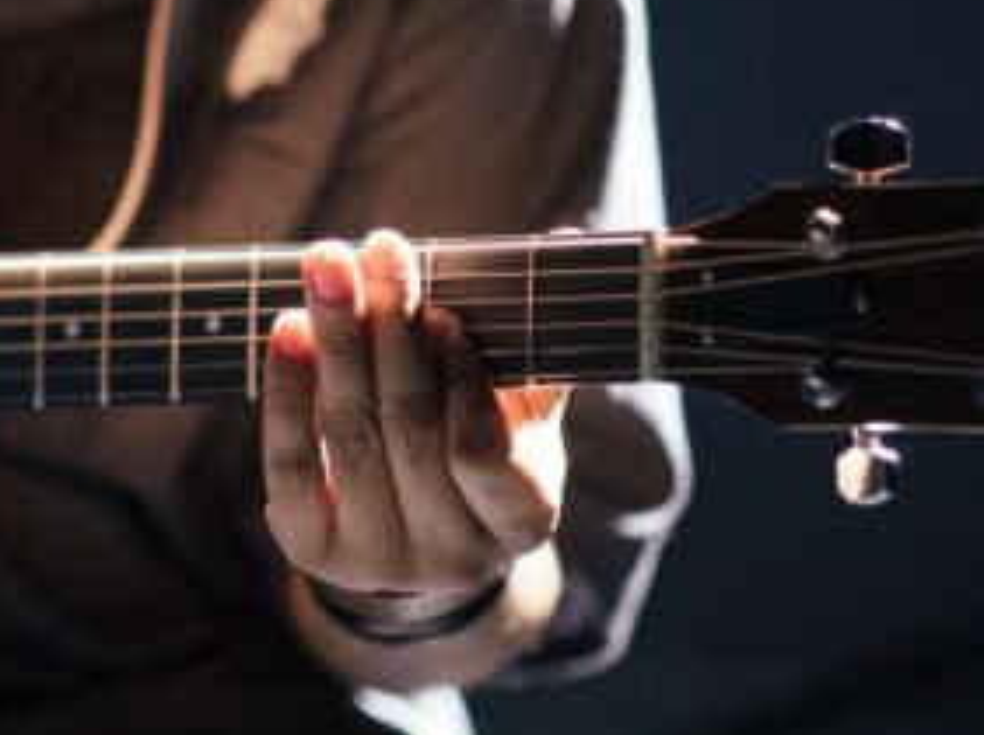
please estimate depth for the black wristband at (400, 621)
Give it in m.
It's about 1.186 m away.
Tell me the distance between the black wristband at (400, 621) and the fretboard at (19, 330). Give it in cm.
Around 18.0 cm.
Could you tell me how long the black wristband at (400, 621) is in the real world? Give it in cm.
6.9 cm end to end.
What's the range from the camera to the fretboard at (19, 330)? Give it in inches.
45.1 in or so.
